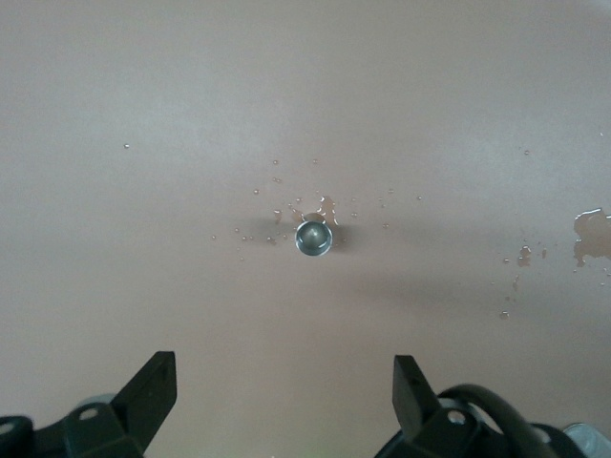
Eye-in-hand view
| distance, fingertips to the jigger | 33 centimetres |
